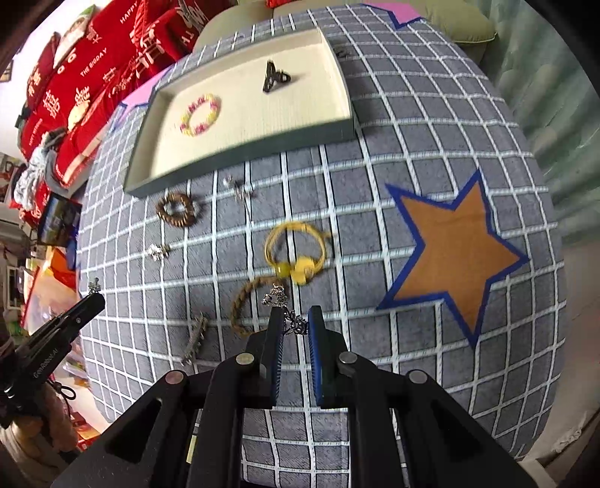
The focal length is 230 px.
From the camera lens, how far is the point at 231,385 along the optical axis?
6.1 centimetres

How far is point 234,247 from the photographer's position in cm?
21.3

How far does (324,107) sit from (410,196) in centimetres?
13.1

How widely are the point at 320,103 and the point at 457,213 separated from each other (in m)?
0.177

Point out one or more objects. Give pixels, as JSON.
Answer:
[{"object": "small silver chain earring", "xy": [289, 319]}, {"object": "tan braided ring", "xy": [248, 304]}, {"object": "yellow cord hair tie", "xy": [296, 250]}]

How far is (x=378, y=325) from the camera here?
17.0 cm

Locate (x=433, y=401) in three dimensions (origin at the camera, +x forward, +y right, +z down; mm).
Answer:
(50, 42, 44)

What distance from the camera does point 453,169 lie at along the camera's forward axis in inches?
6.55

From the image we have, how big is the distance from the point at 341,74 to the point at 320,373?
0.815 feet

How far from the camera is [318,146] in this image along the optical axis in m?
0.205

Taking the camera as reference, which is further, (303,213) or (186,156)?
(186,156)

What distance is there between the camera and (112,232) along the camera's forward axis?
284 millimetres

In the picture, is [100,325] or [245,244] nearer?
[245,244]

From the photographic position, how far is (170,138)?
267 millimetres

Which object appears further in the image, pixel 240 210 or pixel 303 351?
pixel 240 210

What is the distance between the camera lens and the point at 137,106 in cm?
34.3

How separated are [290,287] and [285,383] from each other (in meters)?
0.086

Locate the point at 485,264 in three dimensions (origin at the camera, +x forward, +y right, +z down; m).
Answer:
(0.149, 0.166, 0.007)
